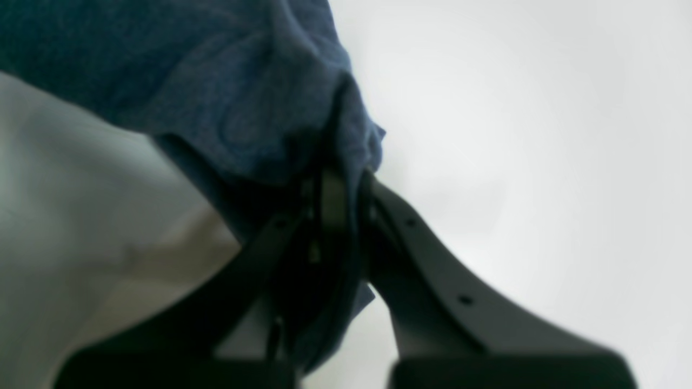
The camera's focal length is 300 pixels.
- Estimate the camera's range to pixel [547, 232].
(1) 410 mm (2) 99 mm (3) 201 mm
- 3
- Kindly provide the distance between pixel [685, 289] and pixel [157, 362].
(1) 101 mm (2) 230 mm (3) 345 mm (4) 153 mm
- 3
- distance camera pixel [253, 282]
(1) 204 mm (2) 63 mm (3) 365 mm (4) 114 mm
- 2
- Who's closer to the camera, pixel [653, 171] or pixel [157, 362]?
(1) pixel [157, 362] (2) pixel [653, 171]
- 1
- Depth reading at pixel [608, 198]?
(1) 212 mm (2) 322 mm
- 1
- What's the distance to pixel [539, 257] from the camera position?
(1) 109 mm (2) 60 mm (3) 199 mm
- 3
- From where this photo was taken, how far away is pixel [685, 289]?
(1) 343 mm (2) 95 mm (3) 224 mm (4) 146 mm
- 3
